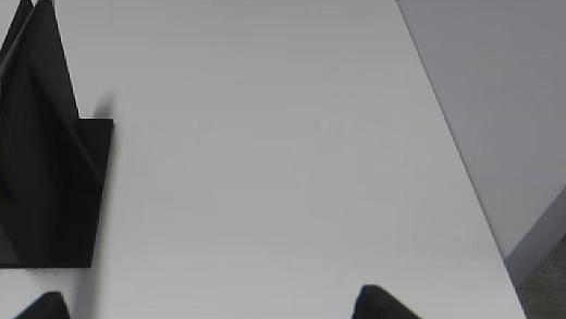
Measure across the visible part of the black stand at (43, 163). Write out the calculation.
Actual size ≈ 16.8 cm
Endpoints: (30, 267), (60, 44)
Size in the image = √((60 − 30)² + (267 − 44)²) = 225 px
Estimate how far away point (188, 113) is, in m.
0.482
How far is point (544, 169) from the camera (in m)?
0.359
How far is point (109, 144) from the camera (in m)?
0.452
